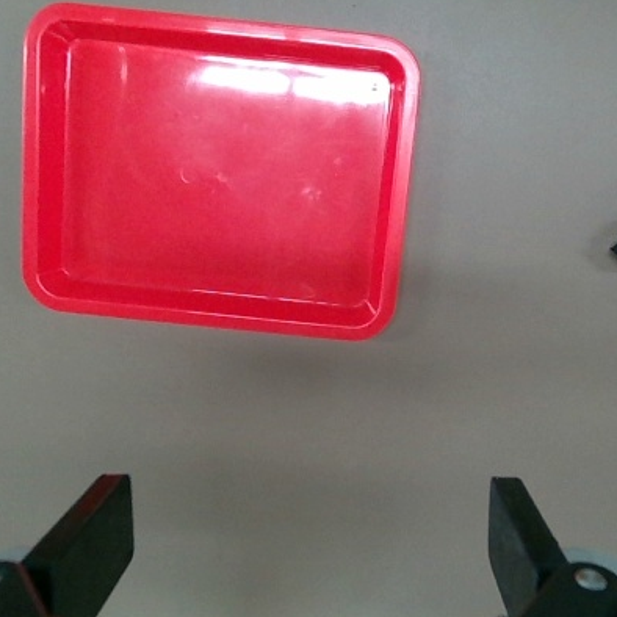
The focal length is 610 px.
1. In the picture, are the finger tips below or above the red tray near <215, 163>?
below
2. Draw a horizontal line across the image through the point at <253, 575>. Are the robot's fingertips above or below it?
above
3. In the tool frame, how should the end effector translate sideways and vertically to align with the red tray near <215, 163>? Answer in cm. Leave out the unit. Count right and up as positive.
[-11.3, 11.6]
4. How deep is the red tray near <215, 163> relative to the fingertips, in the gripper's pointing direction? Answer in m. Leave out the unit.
0.394
